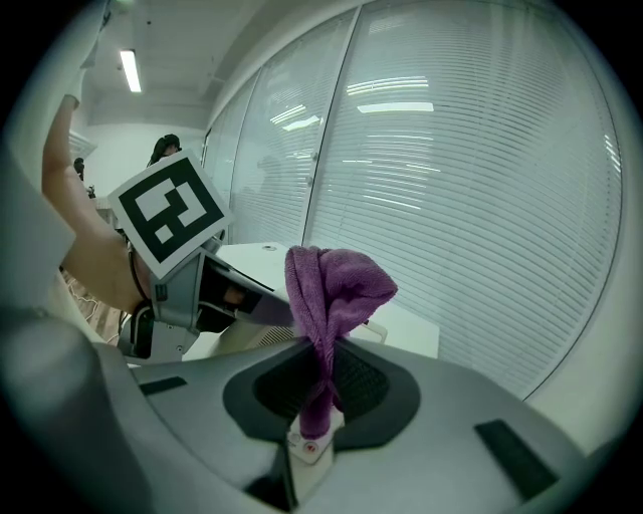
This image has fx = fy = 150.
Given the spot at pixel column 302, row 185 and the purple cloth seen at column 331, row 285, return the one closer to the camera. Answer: the purple cloth seen at column 331, row 285
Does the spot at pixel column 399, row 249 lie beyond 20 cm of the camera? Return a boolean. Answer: true
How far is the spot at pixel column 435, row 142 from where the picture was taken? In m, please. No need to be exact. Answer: 0.32 m
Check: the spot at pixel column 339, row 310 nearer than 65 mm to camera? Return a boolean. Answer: false
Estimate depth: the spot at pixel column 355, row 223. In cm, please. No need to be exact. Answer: 54 cm
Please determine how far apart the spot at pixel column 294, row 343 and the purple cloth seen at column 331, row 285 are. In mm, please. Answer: 45 mm
